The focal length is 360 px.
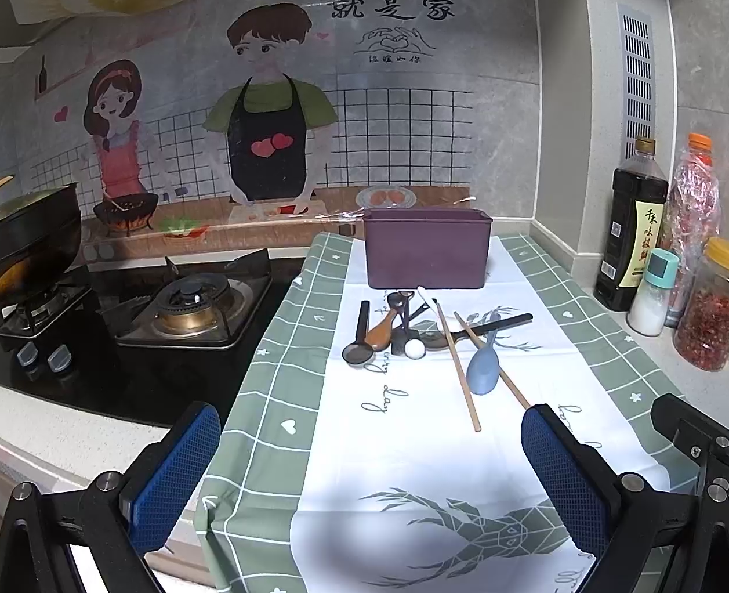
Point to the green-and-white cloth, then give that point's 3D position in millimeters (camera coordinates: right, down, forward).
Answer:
(408, 463), at (36, 138, 269)

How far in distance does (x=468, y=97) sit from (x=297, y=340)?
0.540 m

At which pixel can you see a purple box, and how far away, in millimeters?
(427, 253), 514 millimeters

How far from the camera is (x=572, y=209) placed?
0.527 m

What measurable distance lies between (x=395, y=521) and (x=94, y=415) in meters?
0.338

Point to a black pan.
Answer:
(14, 243)

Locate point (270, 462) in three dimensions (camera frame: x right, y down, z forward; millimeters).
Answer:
(-79, 139, 270)

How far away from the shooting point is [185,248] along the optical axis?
2.416 feet

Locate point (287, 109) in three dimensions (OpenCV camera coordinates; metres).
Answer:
(-0.150, -0.360, 0.611)

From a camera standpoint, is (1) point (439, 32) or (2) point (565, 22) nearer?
(2) point (565, 22)

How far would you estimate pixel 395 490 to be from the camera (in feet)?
0.803

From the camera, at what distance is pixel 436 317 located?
0.471 meters

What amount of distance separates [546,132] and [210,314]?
67.9 centimetres

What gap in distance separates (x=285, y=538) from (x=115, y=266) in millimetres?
799

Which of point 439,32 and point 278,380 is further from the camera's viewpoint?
point 439,32

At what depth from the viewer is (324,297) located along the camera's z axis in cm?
52.2

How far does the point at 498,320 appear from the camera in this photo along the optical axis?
0.435m

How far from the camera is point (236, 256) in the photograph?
704mm

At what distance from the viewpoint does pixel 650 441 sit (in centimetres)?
22.8

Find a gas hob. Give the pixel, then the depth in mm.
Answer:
(188, 306), 450 mm

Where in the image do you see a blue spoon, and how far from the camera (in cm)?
(483, 367), 35.3 cm

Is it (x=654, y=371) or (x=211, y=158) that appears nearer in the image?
(x=654, y=371)

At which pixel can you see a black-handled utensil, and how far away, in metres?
(501, 324), 0.431 metres
